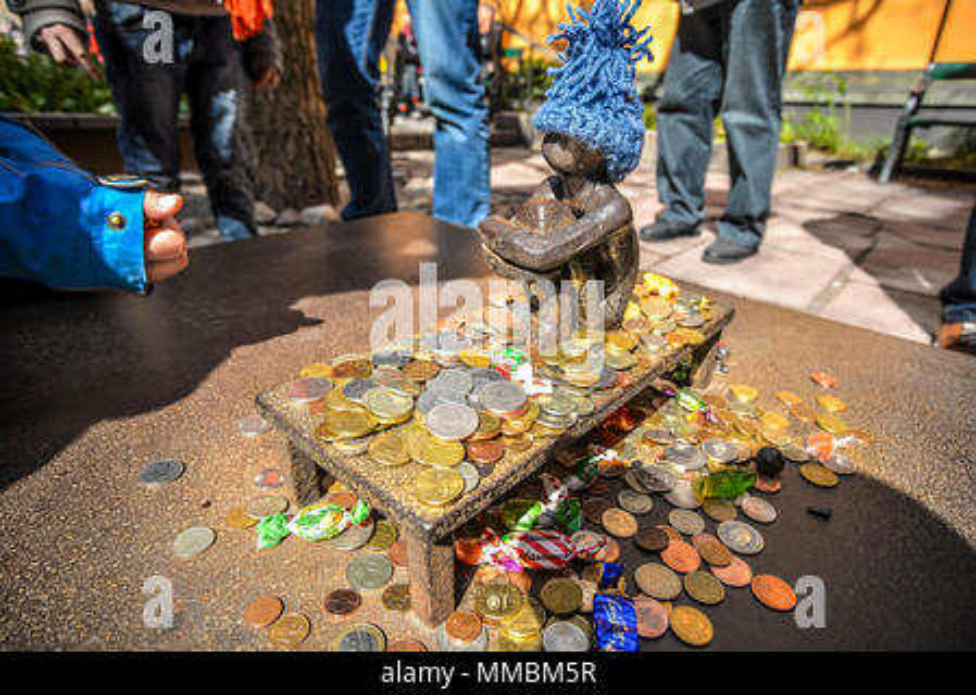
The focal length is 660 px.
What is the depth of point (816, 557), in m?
0.38
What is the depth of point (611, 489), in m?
0.43
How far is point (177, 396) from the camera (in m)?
0.51
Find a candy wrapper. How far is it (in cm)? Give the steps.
Pixel: (533, 550)
Edge pixels: (481, 550), (605, 544)
Size in the image = sqrt((605 - 481)^2 + (550 - 544)^2) = 124 px
Actual size: about 7.0 cm
Distance from the camera = focal length * actual size / size in the image = 660 * 7.0 / 124 = 37.3 cm
